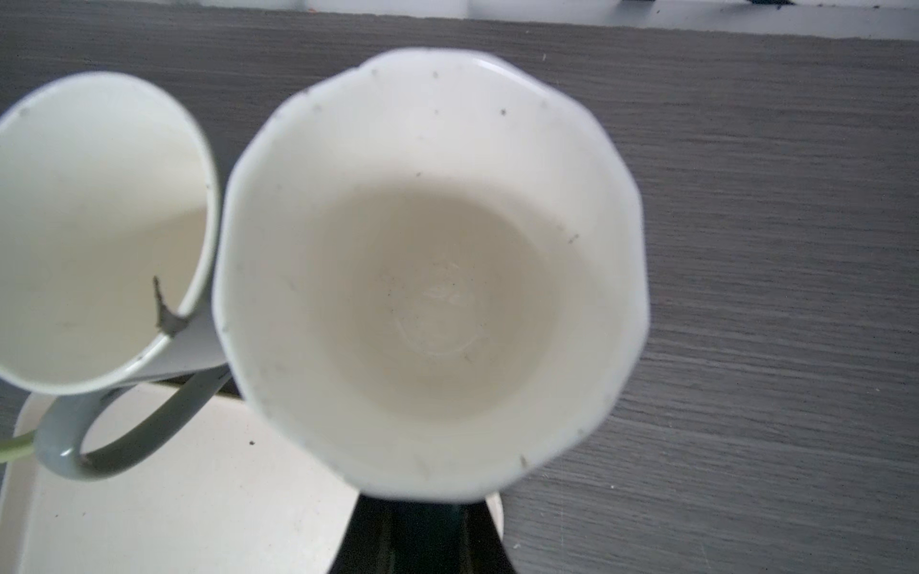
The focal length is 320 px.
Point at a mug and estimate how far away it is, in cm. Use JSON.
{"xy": [110, 184], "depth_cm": 10.8}
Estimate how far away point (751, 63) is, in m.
0.176
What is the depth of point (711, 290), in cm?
16.5
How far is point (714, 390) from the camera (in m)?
0.160
